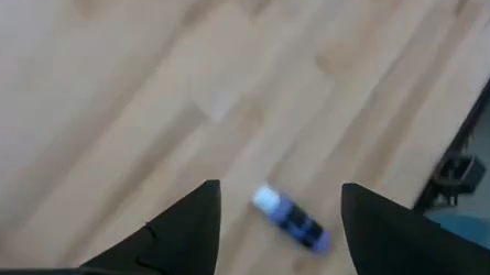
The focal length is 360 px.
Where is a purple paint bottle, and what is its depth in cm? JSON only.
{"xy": [284, 212], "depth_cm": 40.2}
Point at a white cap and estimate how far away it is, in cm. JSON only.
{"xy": [267, 200], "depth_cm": 40.3}
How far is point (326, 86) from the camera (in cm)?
45.8
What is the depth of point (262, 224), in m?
0.43
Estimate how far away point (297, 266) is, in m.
0.43
